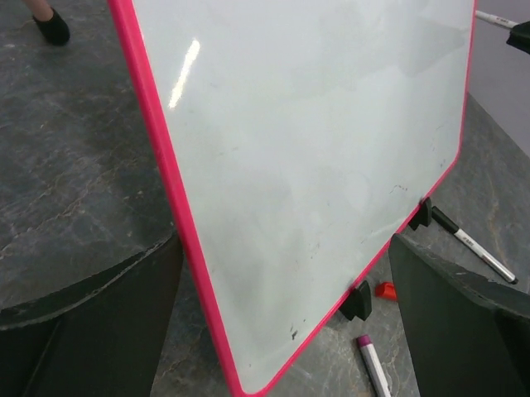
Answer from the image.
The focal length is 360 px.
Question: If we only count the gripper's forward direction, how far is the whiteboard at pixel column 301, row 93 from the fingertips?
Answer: 8.1 cm

